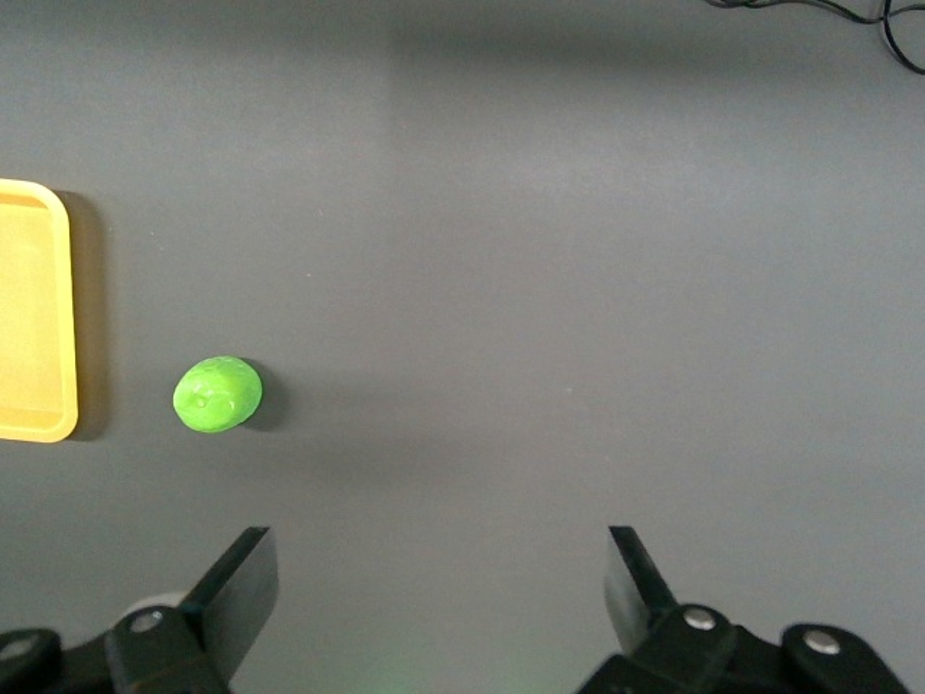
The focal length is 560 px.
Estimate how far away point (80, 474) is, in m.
0.617
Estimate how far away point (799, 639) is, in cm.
9.8
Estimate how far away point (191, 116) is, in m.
0.539
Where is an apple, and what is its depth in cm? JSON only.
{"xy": [217, 393], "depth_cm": 52.6}
